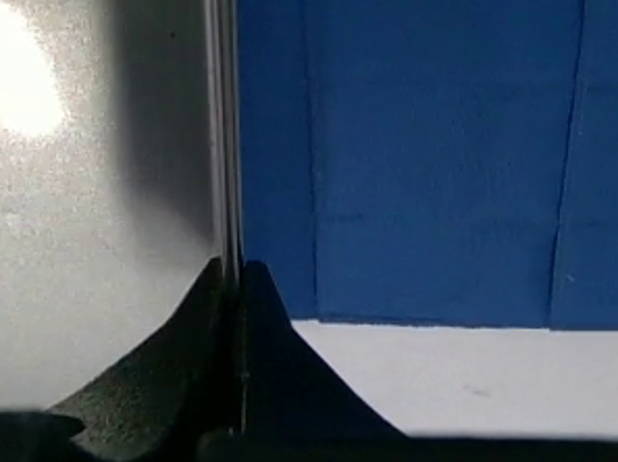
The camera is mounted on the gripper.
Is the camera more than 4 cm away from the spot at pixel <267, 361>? Yes
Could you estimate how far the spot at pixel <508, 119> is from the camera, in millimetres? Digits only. 211
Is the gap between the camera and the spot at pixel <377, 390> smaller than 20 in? Yes
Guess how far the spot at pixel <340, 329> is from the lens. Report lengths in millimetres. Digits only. 259
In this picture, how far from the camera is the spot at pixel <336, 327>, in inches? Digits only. 10.2
